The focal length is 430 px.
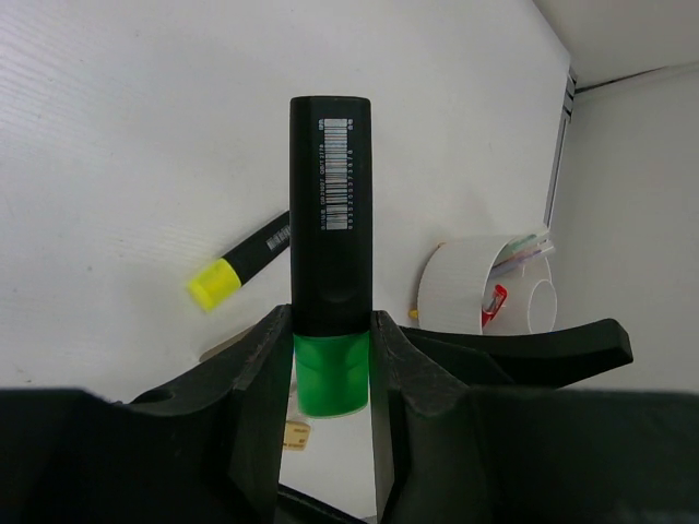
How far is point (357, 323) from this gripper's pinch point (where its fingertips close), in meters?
0.015

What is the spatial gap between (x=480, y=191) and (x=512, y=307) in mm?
191

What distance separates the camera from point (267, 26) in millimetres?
335

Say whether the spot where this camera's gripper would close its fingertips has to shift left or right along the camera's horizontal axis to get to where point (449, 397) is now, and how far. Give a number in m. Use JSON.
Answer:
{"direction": "right", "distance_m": 0.023}

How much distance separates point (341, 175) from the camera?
0.125 m

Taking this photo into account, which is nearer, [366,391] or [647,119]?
[366,391]

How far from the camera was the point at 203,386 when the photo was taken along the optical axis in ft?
0.261

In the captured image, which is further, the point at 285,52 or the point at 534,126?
the point at 534,126

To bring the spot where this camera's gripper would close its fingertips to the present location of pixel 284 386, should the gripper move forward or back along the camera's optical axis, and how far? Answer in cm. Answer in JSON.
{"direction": "back", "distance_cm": 2.6}

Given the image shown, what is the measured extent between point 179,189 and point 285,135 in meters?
0.101

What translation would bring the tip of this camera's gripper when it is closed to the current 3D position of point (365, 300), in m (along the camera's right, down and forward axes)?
(0.012, -0.007, -0.012)

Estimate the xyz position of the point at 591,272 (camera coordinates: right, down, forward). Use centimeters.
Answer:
(41.3, 0.6, 71.0)

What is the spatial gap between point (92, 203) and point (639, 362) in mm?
731

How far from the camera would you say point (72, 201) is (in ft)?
0.843

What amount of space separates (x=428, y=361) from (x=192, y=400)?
0.051 m

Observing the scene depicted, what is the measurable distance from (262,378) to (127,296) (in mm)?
227

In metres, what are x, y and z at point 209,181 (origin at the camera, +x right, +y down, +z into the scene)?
(-0.100, -0.064, 0.312)

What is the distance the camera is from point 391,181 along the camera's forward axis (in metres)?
0.437

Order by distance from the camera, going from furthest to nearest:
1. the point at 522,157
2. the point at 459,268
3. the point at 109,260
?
the point at 522,157
the point at 459,268
the point at 109,260

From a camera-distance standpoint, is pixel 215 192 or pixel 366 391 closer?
pixel 366 391

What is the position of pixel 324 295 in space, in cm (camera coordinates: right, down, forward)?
(-0.6, 0.8, 13.3)

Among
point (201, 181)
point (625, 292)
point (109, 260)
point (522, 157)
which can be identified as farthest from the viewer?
point (625, 292)

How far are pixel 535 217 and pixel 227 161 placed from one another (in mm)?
499

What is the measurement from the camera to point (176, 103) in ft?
0.962

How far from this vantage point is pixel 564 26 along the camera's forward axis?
2.116 ft

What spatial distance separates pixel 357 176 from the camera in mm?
127

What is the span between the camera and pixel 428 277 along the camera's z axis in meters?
0.451
